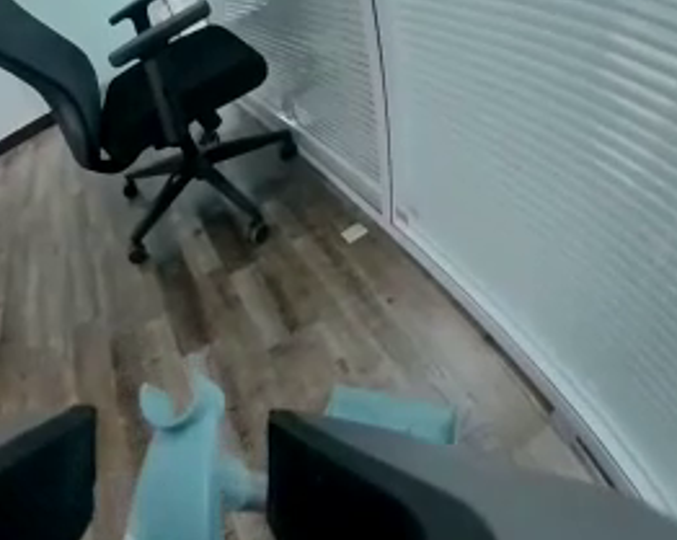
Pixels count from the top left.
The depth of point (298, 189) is 123.4 centimeters.
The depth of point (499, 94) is 57.1 centimeters.
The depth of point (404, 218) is 98.8 centimeters.
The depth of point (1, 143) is 182.2 centimeters.
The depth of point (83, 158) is 80.2 centimeters.
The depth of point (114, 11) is 176.4 centimeters.
